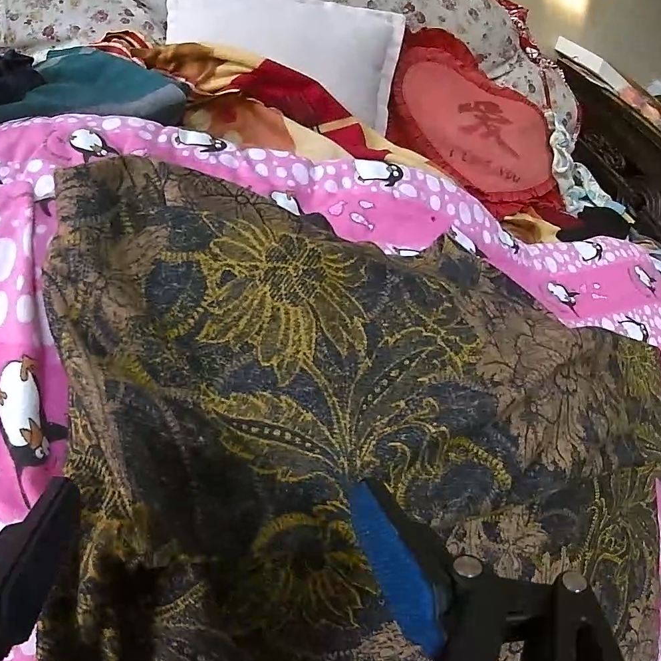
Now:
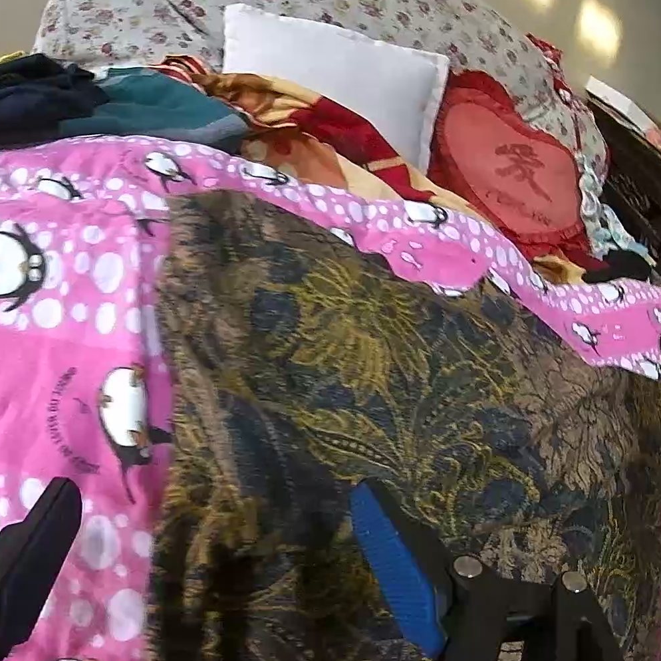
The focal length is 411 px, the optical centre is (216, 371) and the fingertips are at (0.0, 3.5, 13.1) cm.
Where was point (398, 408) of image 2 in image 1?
[330, 387]
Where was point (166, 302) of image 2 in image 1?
[52, 285]
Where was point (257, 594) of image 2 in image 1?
[163, 609]
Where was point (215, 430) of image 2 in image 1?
[102, 425]
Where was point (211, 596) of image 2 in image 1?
[105, 612]
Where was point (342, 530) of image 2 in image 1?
[264, 533]
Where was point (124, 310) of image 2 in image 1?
[15, 299]
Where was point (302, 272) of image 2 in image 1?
[209, 238]
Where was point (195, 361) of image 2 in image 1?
[81, 348]
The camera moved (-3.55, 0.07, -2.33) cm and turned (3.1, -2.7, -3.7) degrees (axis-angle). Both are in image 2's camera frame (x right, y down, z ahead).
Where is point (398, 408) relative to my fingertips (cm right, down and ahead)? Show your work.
Match in image 1: (330, 387)
Lens distortion: too large to triangulate
Depth ≈ 19.4 cm
Right of the camera ≈ 9.2 cm
Down from the camera ≈ 1.9 cm
From the fingertips = (right, down, depth) - fingertips = (9.2, 1.9, 19.4) - (0.0, 3.5, 13.1) = (9.2, -1.6, 6.3) cm
Between the fingers? no
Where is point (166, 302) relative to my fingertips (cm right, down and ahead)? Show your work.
Match in image 1: (52, 285)
Lens distortion: too large to triangulate
Depth ≈ 18.7 cm
Right of the camera = (x - centre x) * depth / focal length = (166 - 216) * 18.7 / 411 = -2.3 cm
Down from the camera = (y - centre y) * depth / focal length = (302 - 371) * 18.7 / 411 = -3.1 cm
From the fingertips = (right, down, depth) - fingertips = (-2.3, -3.1, 18.7) - (0.0, 3.5, 13.1) = (-2.3, -6.6, 5.6) cm
Between the fingers? no
